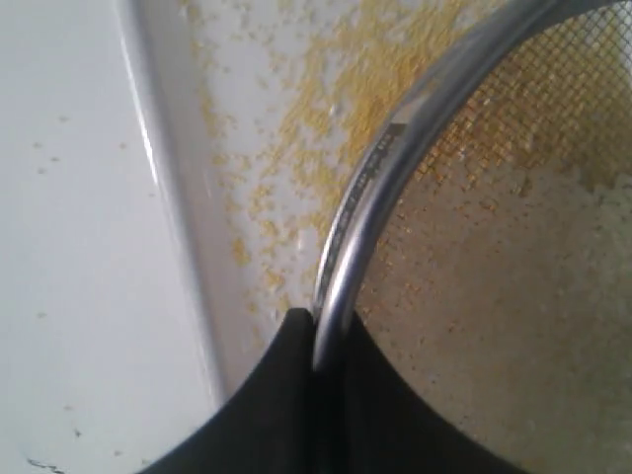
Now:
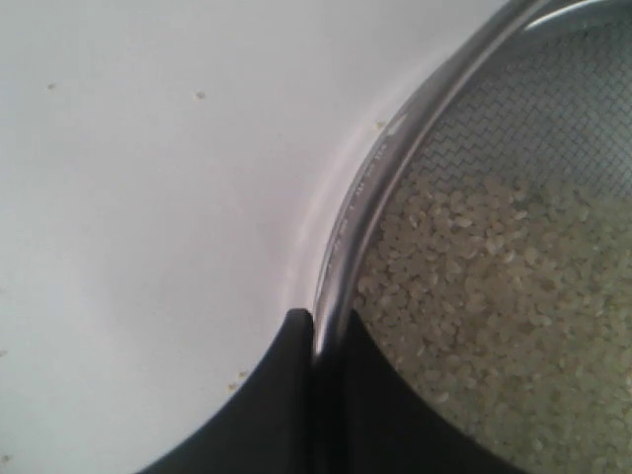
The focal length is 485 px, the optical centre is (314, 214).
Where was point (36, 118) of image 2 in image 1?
out of view
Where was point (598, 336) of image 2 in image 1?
out of view
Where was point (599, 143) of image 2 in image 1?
out of view
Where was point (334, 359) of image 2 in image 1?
on the gripper
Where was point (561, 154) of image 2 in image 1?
out of view
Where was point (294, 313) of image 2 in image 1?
on the gripper
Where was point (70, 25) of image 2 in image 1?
out of view
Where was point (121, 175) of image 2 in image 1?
out of view
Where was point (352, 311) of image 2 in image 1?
on the gripper
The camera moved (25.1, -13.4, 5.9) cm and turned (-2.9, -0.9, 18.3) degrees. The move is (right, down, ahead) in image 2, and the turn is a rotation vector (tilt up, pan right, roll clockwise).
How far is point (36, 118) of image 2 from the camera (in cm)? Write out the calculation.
Same point in image 1: out of view, so can't triangulate
Depth ≈ 12.9 cm
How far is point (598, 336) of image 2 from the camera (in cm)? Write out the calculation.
Same point in image 1: out of view, so can't triangulate
Depth ≈ 14.2 cm
